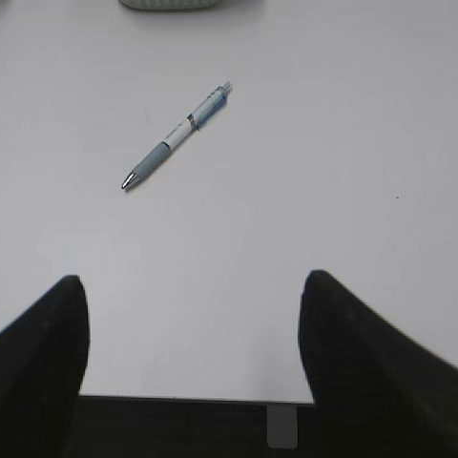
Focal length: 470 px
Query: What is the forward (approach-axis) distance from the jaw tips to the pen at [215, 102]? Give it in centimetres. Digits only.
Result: 31.8
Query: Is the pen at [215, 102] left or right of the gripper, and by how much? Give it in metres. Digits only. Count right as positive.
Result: +0.022
